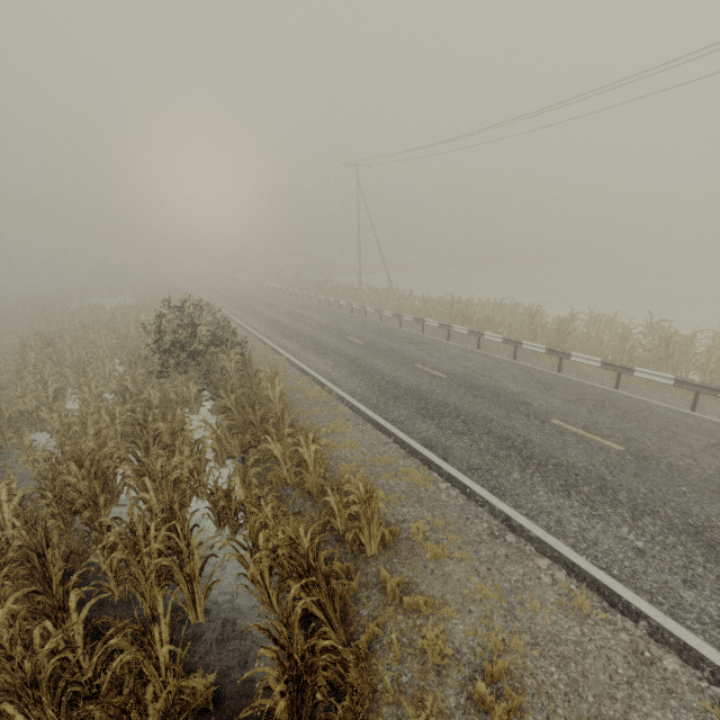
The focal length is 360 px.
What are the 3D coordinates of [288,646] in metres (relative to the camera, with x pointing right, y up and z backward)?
(-0.72, -2.87, -3.61)

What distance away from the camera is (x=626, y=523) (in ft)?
20.6

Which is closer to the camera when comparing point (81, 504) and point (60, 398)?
point (81, 504)

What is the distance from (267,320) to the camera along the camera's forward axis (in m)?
25.3

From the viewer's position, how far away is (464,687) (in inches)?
170

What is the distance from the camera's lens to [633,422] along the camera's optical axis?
372 inches

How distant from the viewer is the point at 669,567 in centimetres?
545

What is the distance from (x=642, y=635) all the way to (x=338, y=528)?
15.0 feet

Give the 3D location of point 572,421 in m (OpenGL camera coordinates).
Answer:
(5.67, -1.64, -9.62)

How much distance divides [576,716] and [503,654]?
864 millimetres

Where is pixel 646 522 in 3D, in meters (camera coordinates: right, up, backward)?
(4.98, -2.83, -6.26)

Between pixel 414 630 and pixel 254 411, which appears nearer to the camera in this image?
pixel 414 630

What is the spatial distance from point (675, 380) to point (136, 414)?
15.5 m

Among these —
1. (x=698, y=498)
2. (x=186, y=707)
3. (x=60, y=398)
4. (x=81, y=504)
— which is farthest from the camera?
(x=60, y=398)

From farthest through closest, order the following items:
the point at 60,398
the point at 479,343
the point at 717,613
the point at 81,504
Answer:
the point at 479,343, the point at 60,398, the point at 81,504, the point at 717,613

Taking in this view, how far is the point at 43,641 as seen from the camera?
4754 mm

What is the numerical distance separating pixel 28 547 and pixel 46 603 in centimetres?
120

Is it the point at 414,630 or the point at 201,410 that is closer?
the point at 414,630

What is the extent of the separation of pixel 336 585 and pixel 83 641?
3.19 metres

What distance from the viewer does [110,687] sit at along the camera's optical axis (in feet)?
14.9

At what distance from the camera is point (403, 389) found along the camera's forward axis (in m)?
12.3

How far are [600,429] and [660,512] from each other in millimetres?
2996
